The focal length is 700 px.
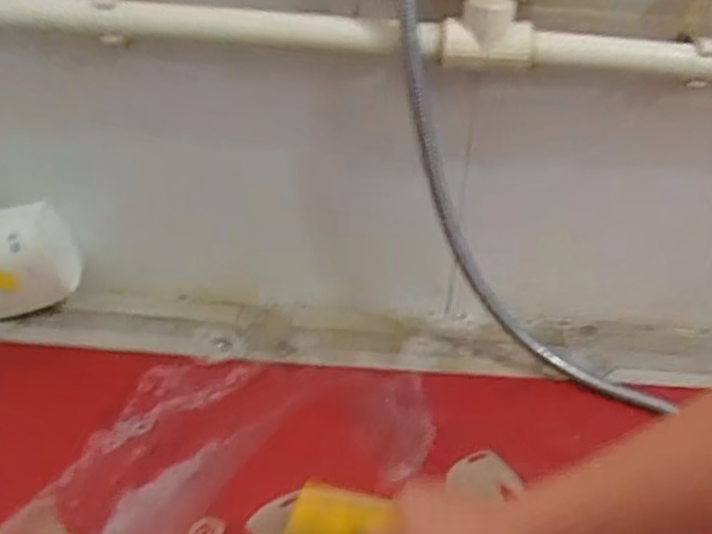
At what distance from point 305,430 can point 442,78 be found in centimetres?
29.9

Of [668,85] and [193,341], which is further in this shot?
[193,341]

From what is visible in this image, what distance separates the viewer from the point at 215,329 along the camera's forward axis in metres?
0.704

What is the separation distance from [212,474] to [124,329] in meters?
0.225

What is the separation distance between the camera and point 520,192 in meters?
0.645

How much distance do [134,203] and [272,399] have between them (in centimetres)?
23.3

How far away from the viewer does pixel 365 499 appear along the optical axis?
504mm

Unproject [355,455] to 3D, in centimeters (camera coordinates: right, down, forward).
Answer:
(0.0, 15.4, 55.6)

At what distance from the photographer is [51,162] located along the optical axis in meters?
0.665

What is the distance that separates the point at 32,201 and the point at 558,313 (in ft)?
1.732

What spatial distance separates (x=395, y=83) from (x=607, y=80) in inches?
6.54

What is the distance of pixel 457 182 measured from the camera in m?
0.627

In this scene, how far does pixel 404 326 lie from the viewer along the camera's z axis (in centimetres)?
71.4

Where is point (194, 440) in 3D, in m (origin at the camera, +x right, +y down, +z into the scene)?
(-0.129, 0.140, 0.561)

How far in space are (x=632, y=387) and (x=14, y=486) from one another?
532mm

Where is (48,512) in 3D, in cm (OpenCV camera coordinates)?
(-21.9, 17.6, 49.8)

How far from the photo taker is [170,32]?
1.837ft

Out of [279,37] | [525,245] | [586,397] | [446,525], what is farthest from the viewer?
[525,245]

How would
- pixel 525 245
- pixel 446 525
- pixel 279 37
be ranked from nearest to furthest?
pixel 446 525
pixel 279 37
pixel 525 245

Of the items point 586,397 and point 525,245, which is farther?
point 525,245

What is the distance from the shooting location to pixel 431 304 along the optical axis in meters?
0.732

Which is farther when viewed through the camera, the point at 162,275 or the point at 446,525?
the point at 162,275

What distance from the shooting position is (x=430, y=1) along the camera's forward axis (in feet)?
1.870
